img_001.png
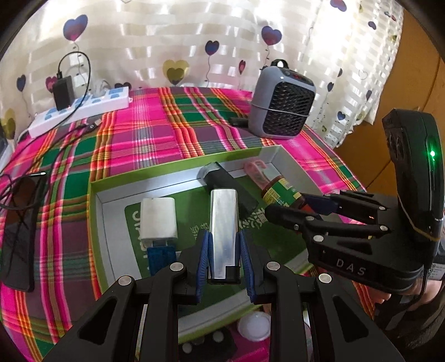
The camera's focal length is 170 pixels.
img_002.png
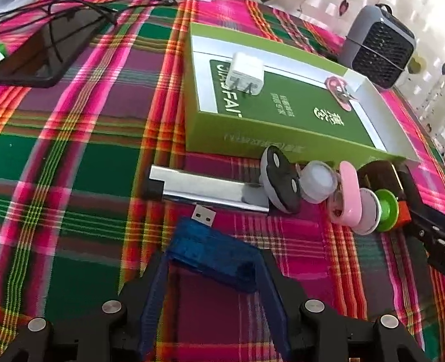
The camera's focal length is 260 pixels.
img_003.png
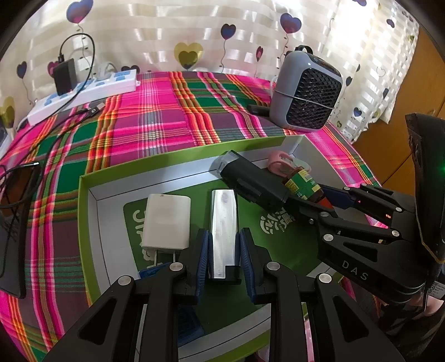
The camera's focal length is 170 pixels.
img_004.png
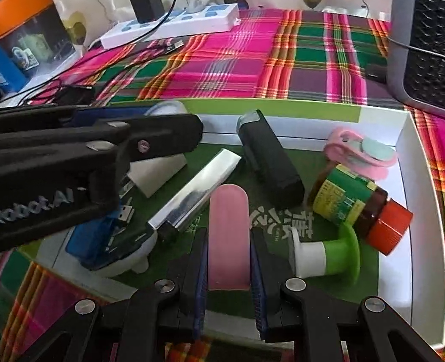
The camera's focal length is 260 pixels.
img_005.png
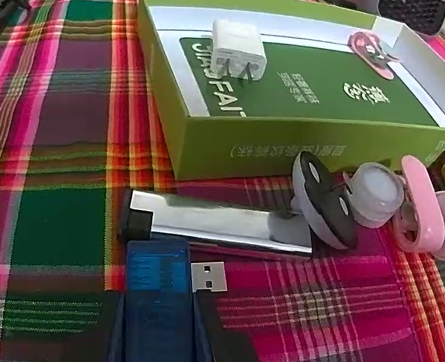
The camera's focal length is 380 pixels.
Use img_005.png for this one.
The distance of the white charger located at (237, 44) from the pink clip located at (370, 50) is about 6 in.
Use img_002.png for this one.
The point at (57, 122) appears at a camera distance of 6 in.
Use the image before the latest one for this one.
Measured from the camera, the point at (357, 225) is 5 in away.
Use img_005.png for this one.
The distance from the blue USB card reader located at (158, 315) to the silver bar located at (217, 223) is 2 in.
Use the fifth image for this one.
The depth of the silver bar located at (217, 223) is 6 in.
